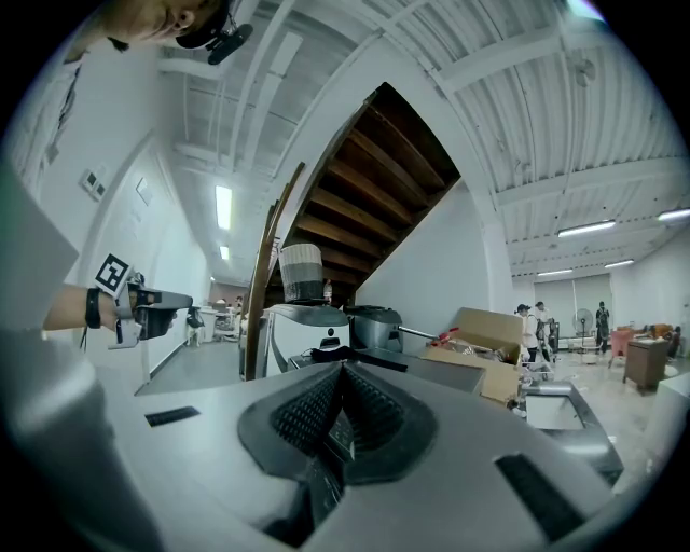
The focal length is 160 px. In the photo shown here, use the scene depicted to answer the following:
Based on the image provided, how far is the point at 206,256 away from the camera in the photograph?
126.60 inches

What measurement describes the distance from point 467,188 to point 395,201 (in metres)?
0.860

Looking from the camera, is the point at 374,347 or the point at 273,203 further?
the point at 273,203

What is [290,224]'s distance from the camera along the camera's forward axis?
4.500 ft

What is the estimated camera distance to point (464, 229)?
1.425 m

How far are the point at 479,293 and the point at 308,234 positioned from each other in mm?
1744

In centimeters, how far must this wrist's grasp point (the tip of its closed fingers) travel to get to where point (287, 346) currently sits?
94.8

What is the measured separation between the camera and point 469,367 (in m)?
0.518

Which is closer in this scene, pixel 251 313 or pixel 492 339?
pixel 492 339

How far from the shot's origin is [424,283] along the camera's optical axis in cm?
169.4

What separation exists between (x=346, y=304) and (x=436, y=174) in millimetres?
2058

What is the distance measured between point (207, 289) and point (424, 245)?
4530 millimetres

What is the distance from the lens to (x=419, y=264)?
5.750 ft

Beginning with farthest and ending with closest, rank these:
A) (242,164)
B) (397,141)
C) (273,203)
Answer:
(273,203), (242,164), (397,141)

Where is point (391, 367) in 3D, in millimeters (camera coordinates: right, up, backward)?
(180, -332, -566)

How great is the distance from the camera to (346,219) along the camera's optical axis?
4.913 ft

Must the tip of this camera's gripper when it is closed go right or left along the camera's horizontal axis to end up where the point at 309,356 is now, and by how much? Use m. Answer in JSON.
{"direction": "left", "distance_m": 0.145}

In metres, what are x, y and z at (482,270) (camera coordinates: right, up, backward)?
(1.304, 0.097, -1.271)

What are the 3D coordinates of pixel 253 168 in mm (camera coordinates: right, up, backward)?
(-900, 1105, -1299)

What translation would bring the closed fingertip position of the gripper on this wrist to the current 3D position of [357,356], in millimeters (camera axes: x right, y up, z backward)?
(64, -293, -592)

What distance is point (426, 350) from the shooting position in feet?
2.844

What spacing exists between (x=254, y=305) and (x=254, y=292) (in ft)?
0.488

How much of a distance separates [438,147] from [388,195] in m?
0.682

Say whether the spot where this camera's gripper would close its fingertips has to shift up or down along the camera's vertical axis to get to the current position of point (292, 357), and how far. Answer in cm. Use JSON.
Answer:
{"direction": "down", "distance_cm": 26.8}

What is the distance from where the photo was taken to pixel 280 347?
0.939m

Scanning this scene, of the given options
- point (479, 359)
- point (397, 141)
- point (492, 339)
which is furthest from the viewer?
point (397, 141)

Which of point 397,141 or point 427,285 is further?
point 427,285
